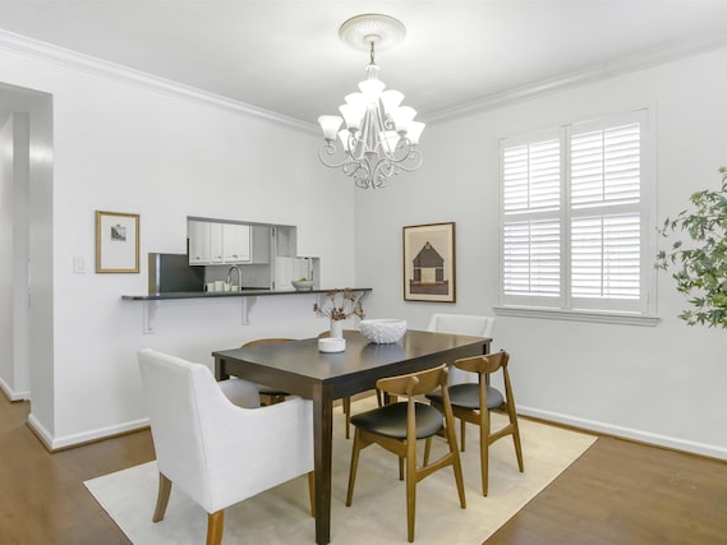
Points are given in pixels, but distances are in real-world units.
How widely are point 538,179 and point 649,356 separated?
1.58 metres

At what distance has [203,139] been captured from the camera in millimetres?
3904

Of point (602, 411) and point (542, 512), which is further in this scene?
point (602, 411)

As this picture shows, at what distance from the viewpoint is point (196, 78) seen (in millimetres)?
3553

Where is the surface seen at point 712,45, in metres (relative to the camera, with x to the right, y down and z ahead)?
(2.26, -1.47, 2.88)

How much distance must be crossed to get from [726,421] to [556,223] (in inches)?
68.1

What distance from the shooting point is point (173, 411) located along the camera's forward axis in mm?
1885

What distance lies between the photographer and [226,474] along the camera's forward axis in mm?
1855

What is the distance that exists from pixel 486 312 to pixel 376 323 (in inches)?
59.1

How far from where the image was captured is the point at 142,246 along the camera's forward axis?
3529 mm

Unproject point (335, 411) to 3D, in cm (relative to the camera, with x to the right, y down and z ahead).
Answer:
(-24, 122, 396)

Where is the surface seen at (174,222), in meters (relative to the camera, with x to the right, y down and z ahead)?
(-1.53, -0.40, 3.71)

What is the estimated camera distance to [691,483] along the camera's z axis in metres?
2.57

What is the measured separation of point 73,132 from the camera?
10.5 ft

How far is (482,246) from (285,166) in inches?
82.0

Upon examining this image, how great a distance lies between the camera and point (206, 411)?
1.78 meters

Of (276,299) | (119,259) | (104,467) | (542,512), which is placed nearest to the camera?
(542,512)

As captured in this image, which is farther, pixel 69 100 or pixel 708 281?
pixel 69 100

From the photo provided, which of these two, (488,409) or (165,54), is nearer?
(488,409)

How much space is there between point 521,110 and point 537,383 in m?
2.30

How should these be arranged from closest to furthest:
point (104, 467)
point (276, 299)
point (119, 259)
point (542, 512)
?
point (542, 512) < point (104, 467) < point (119, 259) < point (276, 299)

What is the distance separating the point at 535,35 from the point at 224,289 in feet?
10.5

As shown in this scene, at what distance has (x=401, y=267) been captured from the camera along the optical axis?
471 centimetres
